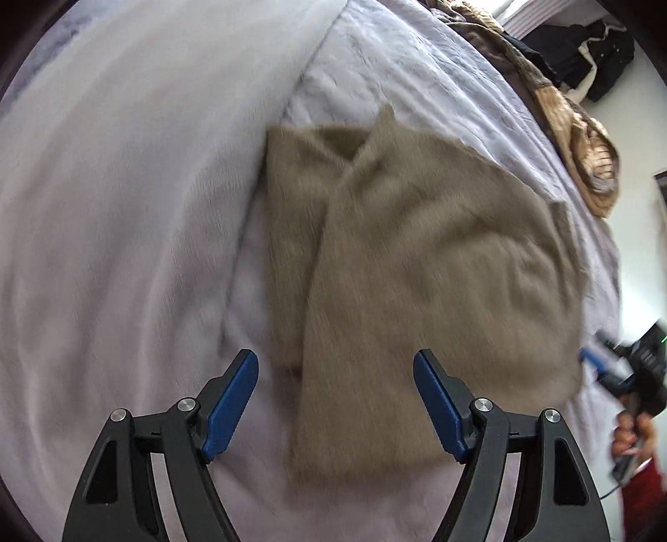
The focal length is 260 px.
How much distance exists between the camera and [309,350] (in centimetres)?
13.5

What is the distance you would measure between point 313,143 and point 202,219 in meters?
0.10

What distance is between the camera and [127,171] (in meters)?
0.11

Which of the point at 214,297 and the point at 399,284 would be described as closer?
the point at 214,297

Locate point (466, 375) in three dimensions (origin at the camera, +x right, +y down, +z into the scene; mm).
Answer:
(100, 70, 169)

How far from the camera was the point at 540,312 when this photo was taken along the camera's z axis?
228 mm

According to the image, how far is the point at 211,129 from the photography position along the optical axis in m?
0.13

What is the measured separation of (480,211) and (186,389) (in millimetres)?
269

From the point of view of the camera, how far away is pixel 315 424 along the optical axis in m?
0.13

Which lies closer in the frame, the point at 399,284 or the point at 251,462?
the point at 251,462

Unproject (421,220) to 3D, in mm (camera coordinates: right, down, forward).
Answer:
(66, -47, 183)

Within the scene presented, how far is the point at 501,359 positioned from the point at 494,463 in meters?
0.18

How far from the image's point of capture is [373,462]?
130 millimetres

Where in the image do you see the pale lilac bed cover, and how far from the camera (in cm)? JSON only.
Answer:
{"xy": [124, 208], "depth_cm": 10.8}

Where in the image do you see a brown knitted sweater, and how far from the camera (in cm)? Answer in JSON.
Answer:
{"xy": [417, 249], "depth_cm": 17.6}

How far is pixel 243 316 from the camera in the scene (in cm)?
13.9

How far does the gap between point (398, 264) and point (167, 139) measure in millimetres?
175

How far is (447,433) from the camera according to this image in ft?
0.22

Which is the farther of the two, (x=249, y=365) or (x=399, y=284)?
(x=399, y=284)
